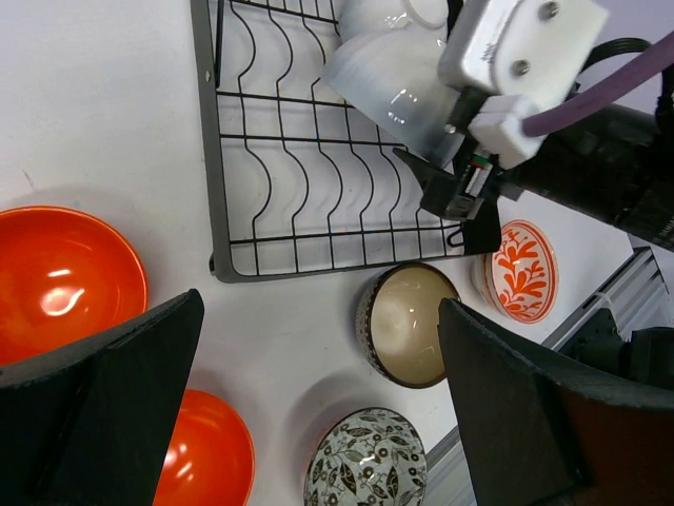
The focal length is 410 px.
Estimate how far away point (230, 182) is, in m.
0.349
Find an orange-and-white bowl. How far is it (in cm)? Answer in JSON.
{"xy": [516, 278], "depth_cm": 50.2}
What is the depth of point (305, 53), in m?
0.394
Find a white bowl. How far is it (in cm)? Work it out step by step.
Position in the image: (363, 16)
Edges: (339, 21), (445, 21)
Size in the image = 445 - 339 = 106 px
Real size: about 10.2 cm
Depth = focal length * real size / size in the image = 410 * 10.2 / 106 = 39.5 cm
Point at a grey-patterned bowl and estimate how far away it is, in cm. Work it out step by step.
Position in the image: (369, 463)
Edges: (313, 456), (424, 456)
Size in the image = 424 - 313 = 111 px
Real size: about 9.8 cm
Depth = focal length * real size / size in the image = 410 * 9.8 / 111 = 36.2 cm
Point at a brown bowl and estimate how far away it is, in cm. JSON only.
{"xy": [396, 315], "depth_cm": 41.9}
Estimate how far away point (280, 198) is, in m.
0.369
